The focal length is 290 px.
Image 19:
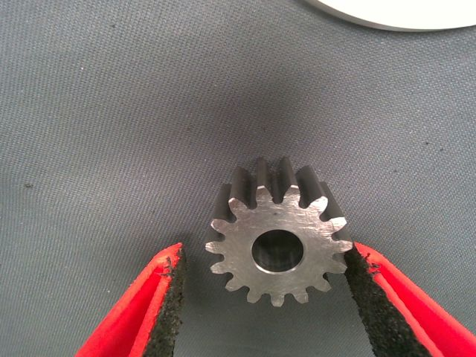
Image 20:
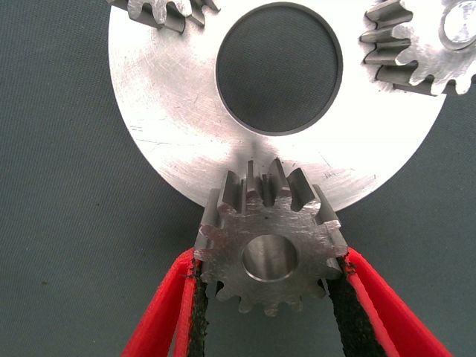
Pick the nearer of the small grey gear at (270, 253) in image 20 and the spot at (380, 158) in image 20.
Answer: Should be the small grey gear at (270, 253) in image 20.
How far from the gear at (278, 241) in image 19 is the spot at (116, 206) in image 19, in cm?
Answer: Just about 6.0 cm.
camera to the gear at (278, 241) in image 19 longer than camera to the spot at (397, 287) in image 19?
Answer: yes
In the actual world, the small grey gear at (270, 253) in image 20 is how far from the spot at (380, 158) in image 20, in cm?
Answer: approx 7.3 cm
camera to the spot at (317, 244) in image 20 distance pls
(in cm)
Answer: About 7.6 cm from the camera.
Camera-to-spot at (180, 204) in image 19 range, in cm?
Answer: Estimated at 10.4 cm.
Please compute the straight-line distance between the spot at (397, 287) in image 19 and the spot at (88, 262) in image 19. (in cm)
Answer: Around 11.1 cm, point to point.
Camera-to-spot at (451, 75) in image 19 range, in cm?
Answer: It's about 8.3 cm away.
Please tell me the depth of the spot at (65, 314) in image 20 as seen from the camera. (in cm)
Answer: That's 17.3 cm.
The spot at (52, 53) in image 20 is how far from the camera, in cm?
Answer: The spot at (52, 53) in image 20 sits about 11.8 cm away.
